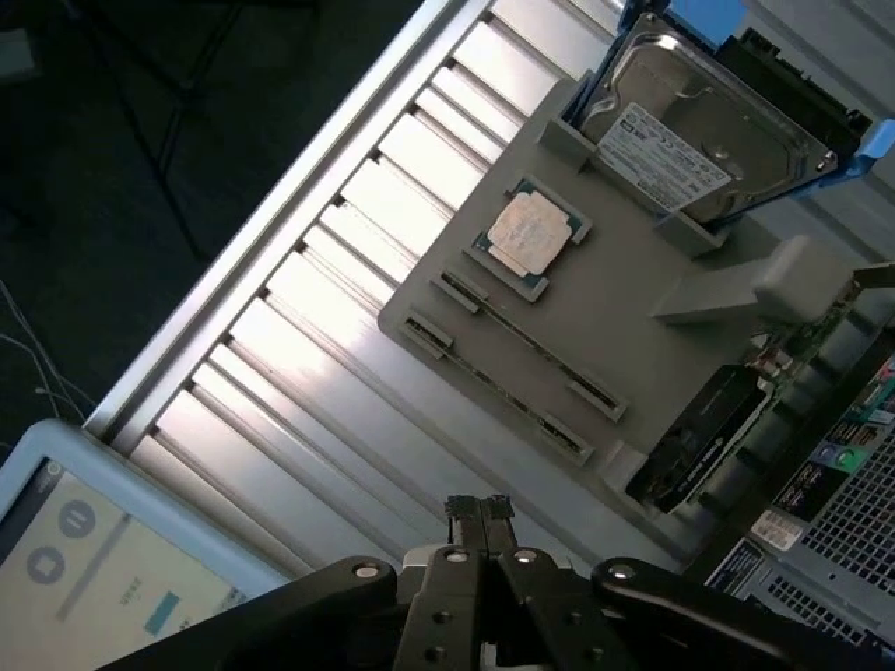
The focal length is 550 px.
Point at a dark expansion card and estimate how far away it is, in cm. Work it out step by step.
Location: (699, 442)
Endpoints: (644, 505), (757, 369)
Span in the image = √((757 − 644)² + (505 − 369)²) = 177 px
True span ≈ 9.6 cm
Depth = focal length × true span ÷ span in the image = 550 × 9.6 ÷ 177 = 29.8 cm
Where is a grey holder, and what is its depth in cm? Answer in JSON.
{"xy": [629, 306], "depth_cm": 36.0}
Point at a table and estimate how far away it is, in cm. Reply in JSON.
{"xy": [348, 320], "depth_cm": 37.1}
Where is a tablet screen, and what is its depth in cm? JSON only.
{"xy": [86, 545], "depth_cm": 34.2}
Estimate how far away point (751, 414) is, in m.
0.288
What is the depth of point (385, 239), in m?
0.374
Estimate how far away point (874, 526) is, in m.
0.280
